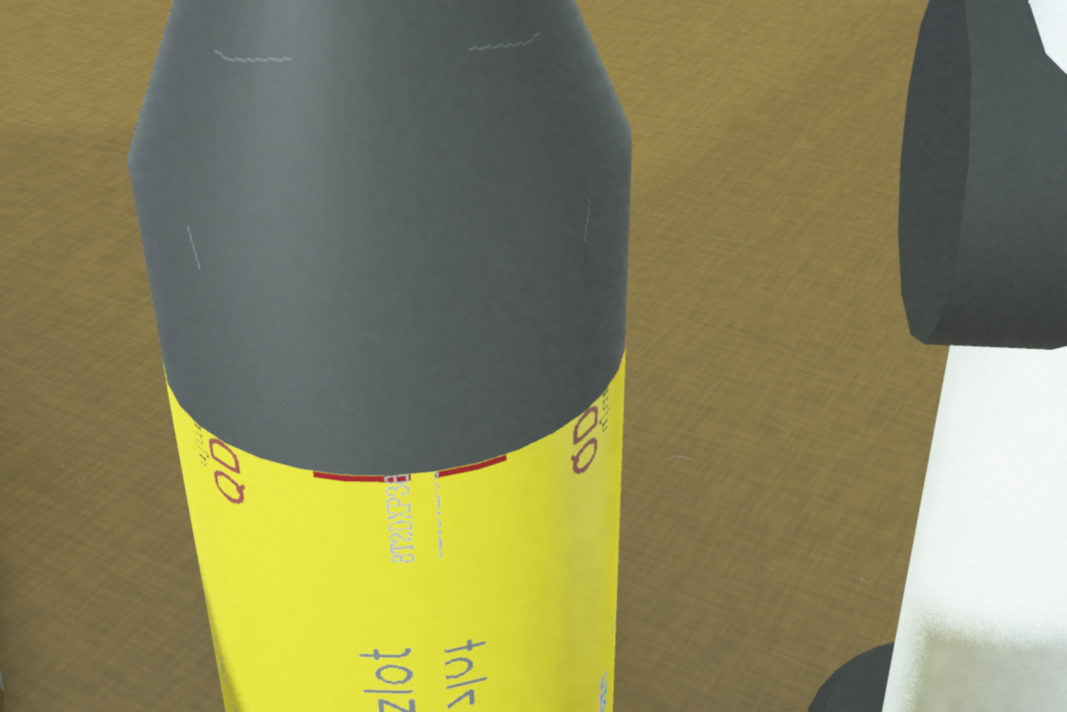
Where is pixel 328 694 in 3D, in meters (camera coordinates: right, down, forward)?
(-0.034, 0.055, 0.239)

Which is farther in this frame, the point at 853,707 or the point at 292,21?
the point at 853,707

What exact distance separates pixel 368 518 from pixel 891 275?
37.2 centimetres

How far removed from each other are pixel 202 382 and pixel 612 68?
0.524 m

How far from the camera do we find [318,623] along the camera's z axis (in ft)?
0.753

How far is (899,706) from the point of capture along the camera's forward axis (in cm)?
30.0

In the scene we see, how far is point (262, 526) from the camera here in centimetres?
22.3

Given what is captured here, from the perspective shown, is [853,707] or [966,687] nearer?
[966,687]

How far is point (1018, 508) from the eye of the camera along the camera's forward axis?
0.827ft

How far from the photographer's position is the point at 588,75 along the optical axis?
20.7 centimetres

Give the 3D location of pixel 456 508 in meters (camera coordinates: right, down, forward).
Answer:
(-0.011, 0.023, 0.216)

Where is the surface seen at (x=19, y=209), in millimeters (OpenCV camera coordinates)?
(-210, -60, 594)

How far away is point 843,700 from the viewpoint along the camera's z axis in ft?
1.072

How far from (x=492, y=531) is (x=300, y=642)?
0.039 m

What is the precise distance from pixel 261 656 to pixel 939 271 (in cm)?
12.6

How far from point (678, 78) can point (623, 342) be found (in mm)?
485

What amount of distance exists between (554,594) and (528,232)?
6.9 cm

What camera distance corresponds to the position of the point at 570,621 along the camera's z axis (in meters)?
0.245

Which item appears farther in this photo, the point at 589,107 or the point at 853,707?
the point at 853,707

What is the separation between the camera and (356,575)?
222 mm

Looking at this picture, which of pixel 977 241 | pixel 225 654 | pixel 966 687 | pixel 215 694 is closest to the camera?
pixel 977 241

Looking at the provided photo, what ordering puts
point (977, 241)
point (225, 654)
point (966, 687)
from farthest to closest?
point (966, 687), point (225, 654), point (977, 241)

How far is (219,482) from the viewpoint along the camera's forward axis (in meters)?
0.224
